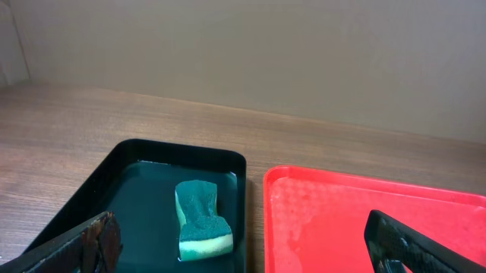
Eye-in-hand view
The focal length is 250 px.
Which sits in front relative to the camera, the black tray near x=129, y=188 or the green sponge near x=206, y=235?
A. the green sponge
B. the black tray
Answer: A. the green sponge
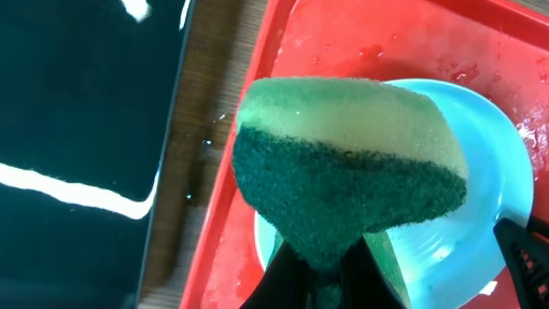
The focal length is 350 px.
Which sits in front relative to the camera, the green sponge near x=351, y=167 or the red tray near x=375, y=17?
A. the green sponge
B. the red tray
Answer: A. the green sponge
